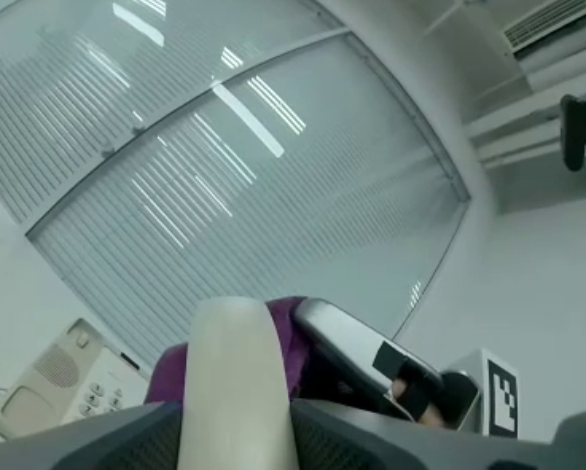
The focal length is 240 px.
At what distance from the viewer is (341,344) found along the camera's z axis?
0.14 m

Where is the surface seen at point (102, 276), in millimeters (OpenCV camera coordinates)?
(-489, 91, 493)

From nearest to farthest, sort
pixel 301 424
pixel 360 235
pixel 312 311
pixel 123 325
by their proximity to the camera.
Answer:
pixel 301 424
pixel 312 311
pixel 123 325
pixel 360 235

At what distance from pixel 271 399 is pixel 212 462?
34 millimetres

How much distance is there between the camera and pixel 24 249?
0.34 metres

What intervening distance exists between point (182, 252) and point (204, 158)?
0.29 metres

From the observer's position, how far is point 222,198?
68.4 cm

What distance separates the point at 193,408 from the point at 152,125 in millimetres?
755

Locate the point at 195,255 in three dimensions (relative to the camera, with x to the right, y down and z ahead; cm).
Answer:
(-26.4, 5.1, 61.6)

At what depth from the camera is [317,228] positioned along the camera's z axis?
31.88 inches

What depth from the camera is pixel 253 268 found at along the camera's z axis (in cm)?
68.3

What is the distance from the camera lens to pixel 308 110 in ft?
2.97

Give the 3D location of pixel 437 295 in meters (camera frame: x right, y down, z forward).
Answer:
(0.651, 0.243, 1.017)

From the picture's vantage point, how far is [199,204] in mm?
652

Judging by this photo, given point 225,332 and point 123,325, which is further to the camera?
point 123,325

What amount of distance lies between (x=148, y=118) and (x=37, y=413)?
738mm

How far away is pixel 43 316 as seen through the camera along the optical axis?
0.25 metres

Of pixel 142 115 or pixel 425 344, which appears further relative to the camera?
pixel 425 344

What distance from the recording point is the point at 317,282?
0.77 metres

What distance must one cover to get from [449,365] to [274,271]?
3.344 feet

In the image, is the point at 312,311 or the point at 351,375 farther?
the point at 312,311

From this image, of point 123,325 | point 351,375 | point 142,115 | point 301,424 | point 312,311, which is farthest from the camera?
point 142,115

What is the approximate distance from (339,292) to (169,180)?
63.8 cm
